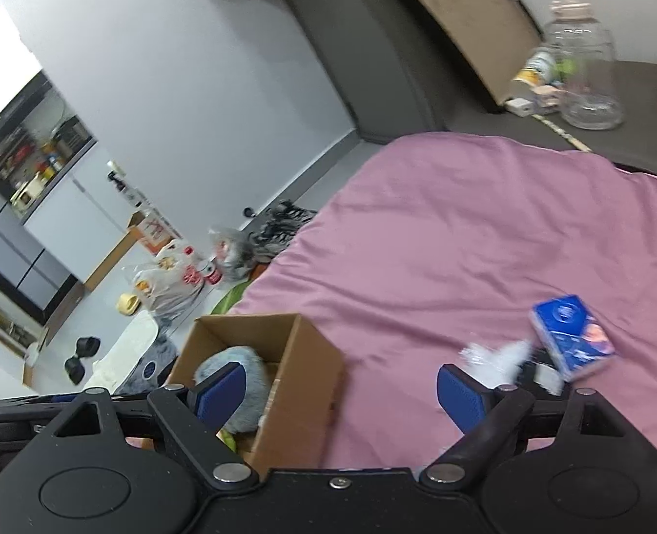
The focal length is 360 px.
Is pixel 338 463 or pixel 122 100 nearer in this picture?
pixel 338 463

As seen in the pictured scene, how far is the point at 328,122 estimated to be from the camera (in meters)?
1.572

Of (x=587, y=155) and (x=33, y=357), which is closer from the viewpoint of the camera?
(x=587, y=155)

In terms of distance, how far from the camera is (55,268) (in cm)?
241.3

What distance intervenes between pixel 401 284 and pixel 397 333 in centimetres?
6.3

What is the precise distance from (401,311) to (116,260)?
2467 millimetres

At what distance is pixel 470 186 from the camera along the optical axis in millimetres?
439

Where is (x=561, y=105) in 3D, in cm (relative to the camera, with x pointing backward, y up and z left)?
(-47.7, 27.6, -38.6)

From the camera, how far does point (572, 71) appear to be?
0.411m

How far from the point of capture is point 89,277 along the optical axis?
86.81 inches

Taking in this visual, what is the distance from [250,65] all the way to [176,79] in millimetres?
303

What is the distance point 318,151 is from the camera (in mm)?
1597

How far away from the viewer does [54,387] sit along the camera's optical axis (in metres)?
1.711

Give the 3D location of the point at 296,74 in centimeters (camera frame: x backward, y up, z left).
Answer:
(-139.2, 81.7, 14.2)

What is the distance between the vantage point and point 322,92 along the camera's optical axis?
1494 mm

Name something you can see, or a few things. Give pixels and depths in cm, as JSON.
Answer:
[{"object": "box", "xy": [300, 373], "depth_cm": 30.0}, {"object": "blue tissue pack", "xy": [574, 337], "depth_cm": 24.0}]

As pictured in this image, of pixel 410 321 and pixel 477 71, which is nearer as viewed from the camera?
pixel 410 321

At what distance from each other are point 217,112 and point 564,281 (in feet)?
4.356
